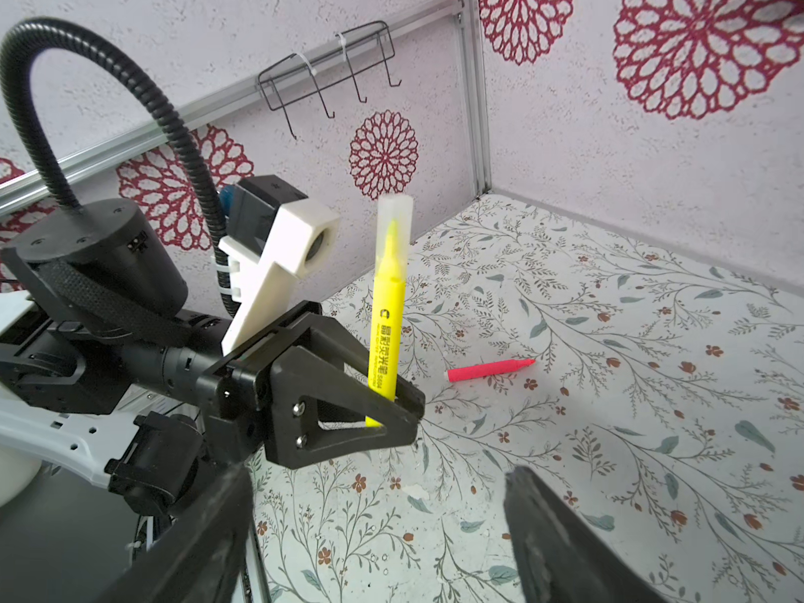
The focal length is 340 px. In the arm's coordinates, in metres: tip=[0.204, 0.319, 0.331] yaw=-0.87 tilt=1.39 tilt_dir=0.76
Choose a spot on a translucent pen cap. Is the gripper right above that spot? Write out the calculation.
Translucent pen cap: at (395, 219)
Going straight down, the gripper lands: below the picture
Offset right in the picture ≈ 0.018 m
Offset up in the picture ≈ 0.092 m
Picture right, in the arm's axes = (cos(yaw), sin(yaw)) = (cos(-0.87), sin(-0.87)) = (0.645, -0.764)
Picture up, in the arm's axes = (-sin(yaw), cos(yaw)) = (0.764, 0.645)
Move = offset right × picture right + offset up × picture up = 0.018 × (0.645, -0.764) + 0.092 × (0.764, 0.645) = (0.082, 0.046) m
Goal = tip + move = (0.204, 0.319) + (0.082, 0.046) = (0.286, 0.365) m
Length of the move = √(0.082² + 0.046²) = 0.094 m
Lined up (within 0.02 m)? 0.094 ≥ 0.02, so no
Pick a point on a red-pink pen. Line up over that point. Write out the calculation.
Red-pink pen: at (490, 370)
Going straight down, the gripper lands: below the picture
Offset right in the picture ≈ 0.069 m
Offset up in the picture ≈ 0.260 m
Picture right, in the arm's axes = (cos(yaw), sin(yaw)) = (cos(-0.87), sin(-0.87)) = (0.645, -0.764)
Picture up, in the arm's axes = (-sin(yaw), cos(yaw)) = (0.764, 0.645)
Move = offset right × picture right + offset up × picture up = 0.069 × (0.645, -0.764) + 0.260 × (0.764, 0.645) = (0.243, 0.115) m
Goal = tip + move = (0.204, 0.319) + (0.243, 0.115) = (0.447, 0.434) m
Length of the move = √(0.243² + 0.115²) = 0.269 m
Lined up already (within 0.02 m)? 0.269 ≥ 0.02, so no
